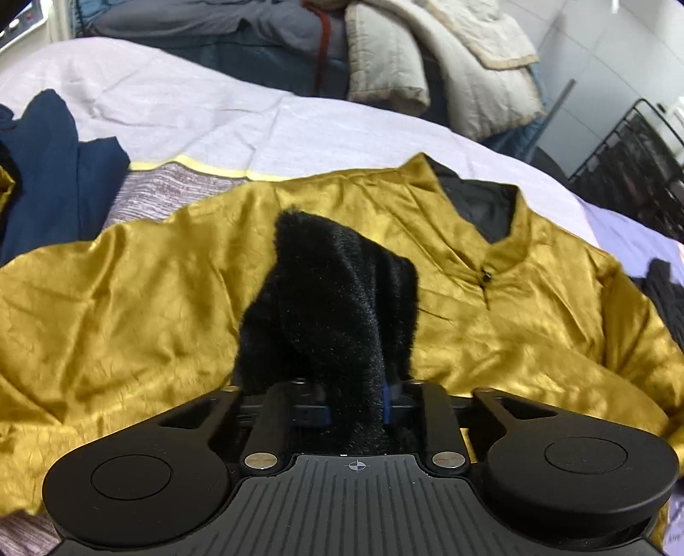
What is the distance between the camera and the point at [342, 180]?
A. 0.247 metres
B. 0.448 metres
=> A. 0.247 metres
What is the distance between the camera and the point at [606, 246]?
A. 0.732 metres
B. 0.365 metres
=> B. 0.365 metres
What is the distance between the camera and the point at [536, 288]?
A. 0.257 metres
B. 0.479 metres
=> A. 0.257 metres
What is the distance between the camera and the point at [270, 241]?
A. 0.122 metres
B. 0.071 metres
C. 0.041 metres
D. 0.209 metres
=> D. 0.209 metres
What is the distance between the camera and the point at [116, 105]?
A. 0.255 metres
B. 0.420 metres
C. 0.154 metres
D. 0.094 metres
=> A. 0.255 metres
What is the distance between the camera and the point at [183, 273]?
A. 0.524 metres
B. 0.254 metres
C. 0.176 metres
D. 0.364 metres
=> C. 0.176 metres
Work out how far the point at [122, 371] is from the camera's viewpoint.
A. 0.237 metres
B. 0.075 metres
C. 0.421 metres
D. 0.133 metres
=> D. 0.133 metres
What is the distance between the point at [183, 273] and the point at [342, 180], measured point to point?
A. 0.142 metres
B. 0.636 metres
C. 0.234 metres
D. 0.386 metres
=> A. 0.142 metres
